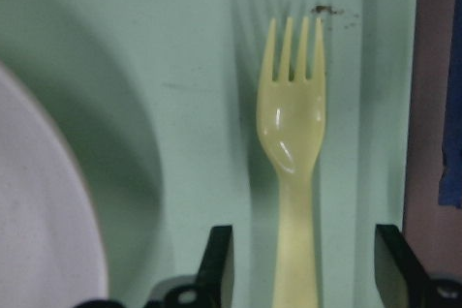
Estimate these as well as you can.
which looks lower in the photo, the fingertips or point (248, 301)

Point (248, 301).

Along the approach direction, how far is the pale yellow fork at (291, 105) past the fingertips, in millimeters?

Around 12 mm.

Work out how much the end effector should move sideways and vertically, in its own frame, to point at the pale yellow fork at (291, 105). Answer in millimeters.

Left by 4 mm / up by 50 mm.

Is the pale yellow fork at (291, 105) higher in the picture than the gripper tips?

Yep.

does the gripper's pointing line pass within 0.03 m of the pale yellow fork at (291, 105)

Nope.

